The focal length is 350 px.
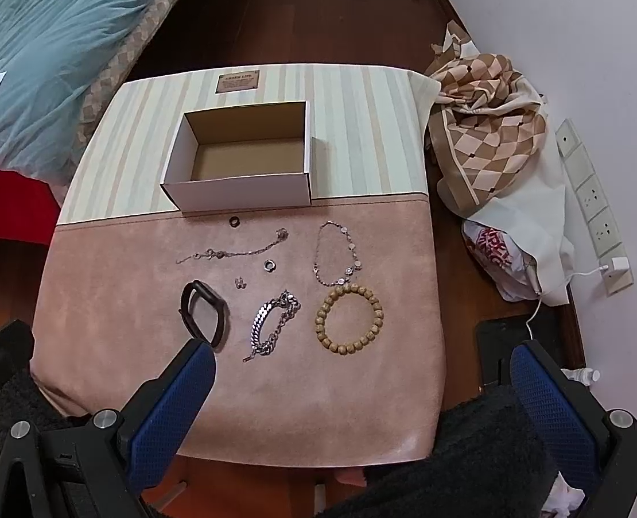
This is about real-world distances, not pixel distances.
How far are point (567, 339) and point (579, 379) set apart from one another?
15.5cm

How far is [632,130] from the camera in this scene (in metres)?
0.455

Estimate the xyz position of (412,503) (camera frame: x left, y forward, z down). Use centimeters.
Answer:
(-8.0, 26.7, 23.2)

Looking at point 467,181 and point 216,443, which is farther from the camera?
point 467,181

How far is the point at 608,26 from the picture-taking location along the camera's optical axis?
42.7 cm

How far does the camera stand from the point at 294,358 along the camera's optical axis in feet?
1.225

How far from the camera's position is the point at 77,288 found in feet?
1.364

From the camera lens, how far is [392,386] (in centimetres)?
35.5

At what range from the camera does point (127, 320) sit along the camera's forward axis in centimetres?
39.7

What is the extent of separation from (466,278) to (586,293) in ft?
1.033

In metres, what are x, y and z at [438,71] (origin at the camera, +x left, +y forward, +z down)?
(-0.325, 0.849, -0.525)

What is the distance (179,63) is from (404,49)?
3.078 ft

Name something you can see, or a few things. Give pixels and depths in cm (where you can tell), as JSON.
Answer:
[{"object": "black band", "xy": [203, 313]}, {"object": "wooden bead bracelet", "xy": [349, 319]}, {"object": "thin necklace", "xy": [220, 255]}, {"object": "wall power strip", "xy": [592, 201], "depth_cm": 61.6}, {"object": "disc-link chain", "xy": [334, 253]}, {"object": "bag", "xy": [503, 253], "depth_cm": 68.2}]

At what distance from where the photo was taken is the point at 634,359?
487 mm

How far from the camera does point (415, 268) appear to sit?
1.326 ft

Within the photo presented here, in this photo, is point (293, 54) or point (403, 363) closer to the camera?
point (403, 363)

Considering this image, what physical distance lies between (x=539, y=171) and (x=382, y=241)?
59.5 cm

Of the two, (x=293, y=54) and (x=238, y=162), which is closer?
(x=238, y=162)
